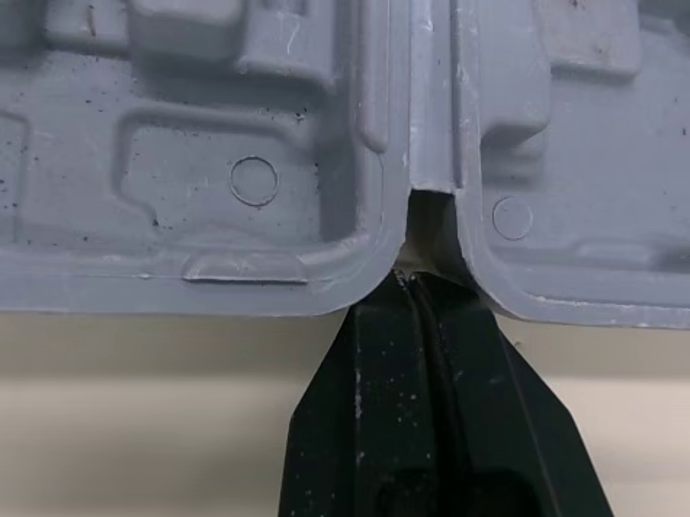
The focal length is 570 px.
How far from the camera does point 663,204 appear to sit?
113mm

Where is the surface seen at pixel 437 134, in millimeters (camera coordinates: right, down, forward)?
(13, -18, 82)

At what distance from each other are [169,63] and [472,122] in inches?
1.86

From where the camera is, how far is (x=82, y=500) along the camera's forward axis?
0.294 ft

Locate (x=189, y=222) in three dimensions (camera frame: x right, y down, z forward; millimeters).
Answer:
(-25, -6, 91)

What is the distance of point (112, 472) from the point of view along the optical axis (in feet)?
0.297

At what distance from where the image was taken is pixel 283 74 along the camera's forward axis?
0.087 m

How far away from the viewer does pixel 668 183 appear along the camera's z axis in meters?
0.115

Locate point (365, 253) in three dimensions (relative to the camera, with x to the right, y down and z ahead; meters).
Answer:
(0.003, -0.001, 0.075)

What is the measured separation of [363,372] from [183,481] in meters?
0.045

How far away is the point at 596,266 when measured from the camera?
0.096 meters

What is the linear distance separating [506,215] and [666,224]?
4.0 cm

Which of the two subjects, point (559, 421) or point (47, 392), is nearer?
point (559, 421)

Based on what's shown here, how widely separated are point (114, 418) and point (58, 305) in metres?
0.031

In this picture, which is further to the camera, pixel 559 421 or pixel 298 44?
pixel 298 44

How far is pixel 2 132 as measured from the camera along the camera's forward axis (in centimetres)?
8.4

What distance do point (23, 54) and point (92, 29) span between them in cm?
1.0

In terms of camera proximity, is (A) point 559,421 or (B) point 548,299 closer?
(A) point 559,421

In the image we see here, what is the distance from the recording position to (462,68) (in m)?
0.083

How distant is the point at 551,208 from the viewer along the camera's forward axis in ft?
0.342
